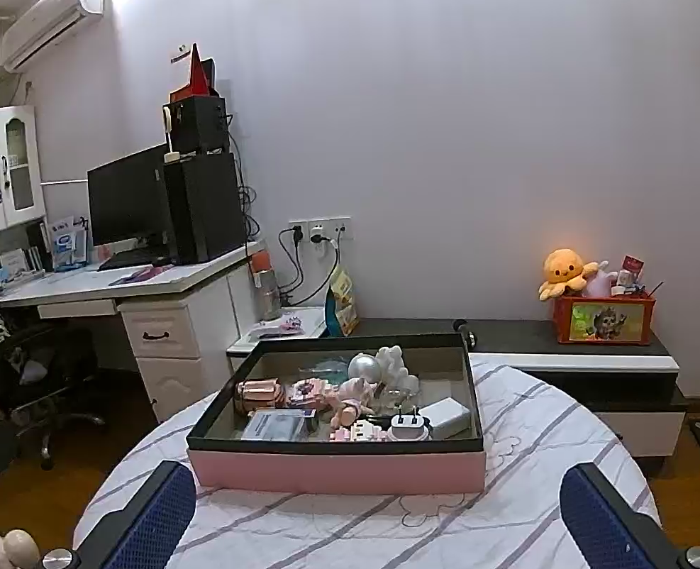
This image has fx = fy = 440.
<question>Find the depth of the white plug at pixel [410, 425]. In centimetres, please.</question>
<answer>36.6 cm.</answer>
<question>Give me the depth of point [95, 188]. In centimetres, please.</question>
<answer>171.9 cm.</answer>
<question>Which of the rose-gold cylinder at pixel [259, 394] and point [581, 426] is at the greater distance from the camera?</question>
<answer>The rose-gold cylinder at pixel [259, 394].</answer>
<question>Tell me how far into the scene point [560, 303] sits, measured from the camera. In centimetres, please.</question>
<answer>126.3 cm.</answer>
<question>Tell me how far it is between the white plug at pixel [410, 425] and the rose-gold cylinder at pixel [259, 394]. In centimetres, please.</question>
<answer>21.0 cm.</answer>
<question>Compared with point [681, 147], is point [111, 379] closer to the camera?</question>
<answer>No.</answer>
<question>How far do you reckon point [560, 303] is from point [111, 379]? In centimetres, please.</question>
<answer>233.9 cm.</answer>
